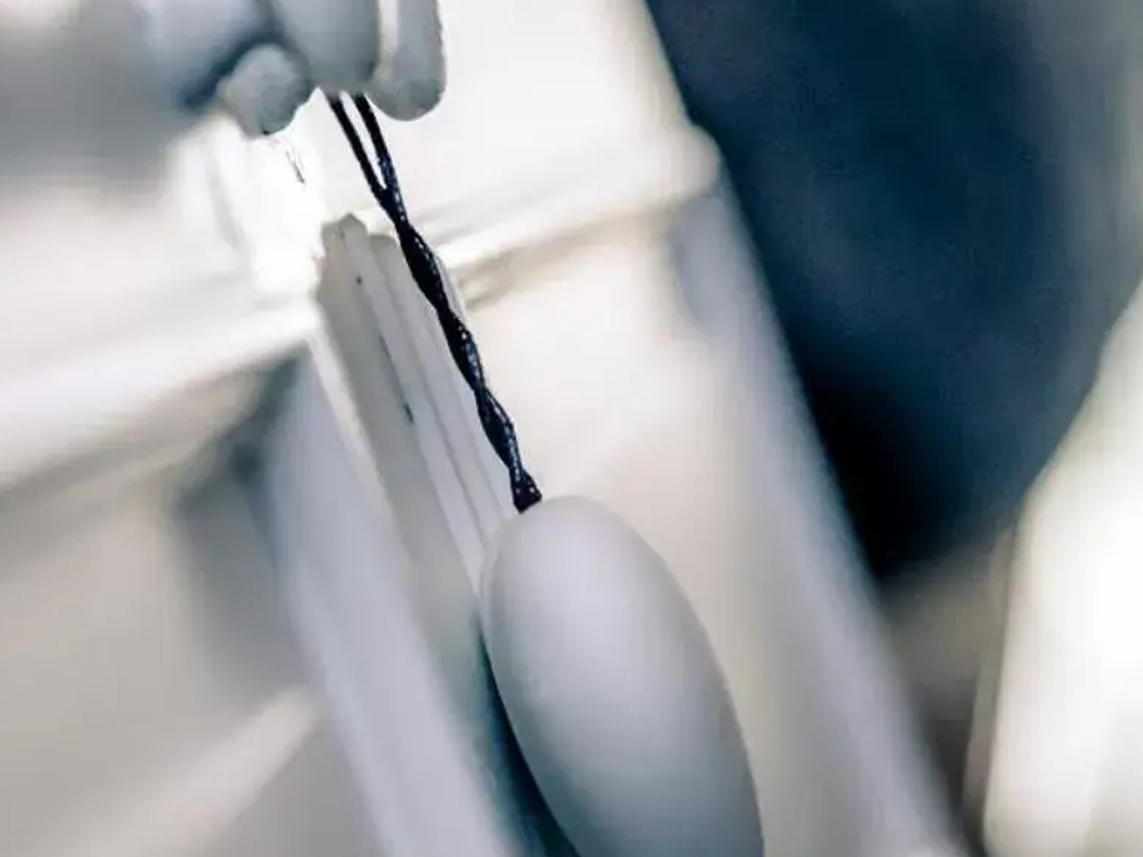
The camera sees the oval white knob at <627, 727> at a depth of 29 cm.
